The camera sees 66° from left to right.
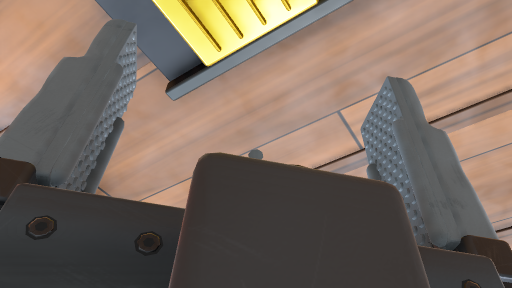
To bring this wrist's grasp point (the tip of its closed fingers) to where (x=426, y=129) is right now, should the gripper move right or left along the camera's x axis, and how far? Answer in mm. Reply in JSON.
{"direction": "right", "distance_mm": 54}

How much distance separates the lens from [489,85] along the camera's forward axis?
249mm

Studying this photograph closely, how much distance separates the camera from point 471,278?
3.03 inches

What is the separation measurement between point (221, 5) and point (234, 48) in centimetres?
2.1

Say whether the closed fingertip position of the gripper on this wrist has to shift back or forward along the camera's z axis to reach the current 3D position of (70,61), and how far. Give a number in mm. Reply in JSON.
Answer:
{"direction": "back", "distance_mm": 41}

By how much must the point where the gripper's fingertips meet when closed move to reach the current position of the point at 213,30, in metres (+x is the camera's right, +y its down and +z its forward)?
(-0.020, -0.025, 0.017)

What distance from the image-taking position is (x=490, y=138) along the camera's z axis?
278mm

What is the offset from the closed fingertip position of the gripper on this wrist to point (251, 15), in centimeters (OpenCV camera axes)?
(-0.3, -3.0, 1.2)

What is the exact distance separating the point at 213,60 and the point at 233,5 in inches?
1.12

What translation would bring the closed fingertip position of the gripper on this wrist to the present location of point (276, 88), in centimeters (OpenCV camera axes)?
(1.2, -1.1, 10.0)

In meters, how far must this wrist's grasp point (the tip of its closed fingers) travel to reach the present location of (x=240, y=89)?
0.10

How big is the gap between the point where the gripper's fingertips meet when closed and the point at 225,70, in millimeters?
69

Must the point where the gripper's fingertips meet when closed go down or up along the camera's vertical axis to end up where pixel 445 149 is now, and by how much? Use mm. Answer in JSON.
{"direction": "down", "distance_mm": 27}

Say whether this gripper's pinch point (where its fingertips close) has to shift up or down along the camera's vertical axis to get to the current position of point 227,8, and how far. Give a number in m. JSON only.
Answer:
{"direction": "up", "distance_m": 0.032}

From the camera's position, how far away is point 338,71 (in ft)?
0.81

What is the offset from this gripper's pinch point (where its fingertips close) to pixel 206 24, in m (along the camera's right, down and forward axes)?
(-0.023, -0.027, 0.016)

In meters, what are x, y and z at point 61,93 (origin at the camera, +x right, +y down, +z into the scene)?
(-0.052, -0.013, 0.105)

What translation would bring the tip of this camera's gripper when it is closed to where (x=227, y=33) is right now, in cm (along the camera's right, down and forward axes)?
(-1.4, -2.4, 1.8)

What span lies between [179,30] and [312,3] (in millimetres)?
59

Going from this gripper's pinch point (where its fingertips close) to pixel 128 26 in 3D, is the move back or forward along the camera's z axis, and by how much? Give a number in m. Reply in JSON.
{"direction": "back", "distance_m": 0.018}
